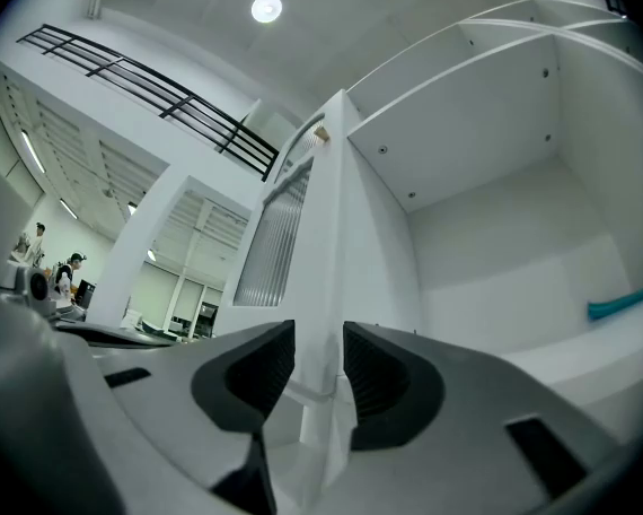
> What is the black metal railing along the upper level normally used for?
It keeps people from falling off the edge of the upper floor.
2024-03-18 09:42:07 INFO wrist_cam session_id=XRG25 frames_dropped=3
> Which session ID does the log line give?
XRG25
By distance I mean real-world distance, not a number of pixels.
> what is distance between the point at <245, 95> and the point at <247, 340>
approx. 4.45 meters
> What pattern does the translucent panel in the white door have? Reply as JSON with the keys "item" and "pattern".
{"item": "door panel", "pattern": "ribbed lines"}
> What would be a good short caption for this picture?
Gripper facing a white cabinet
> Can you measure the cabinet door at <332, 229> to the point at <305, 111>?
approx. 4.34 meters
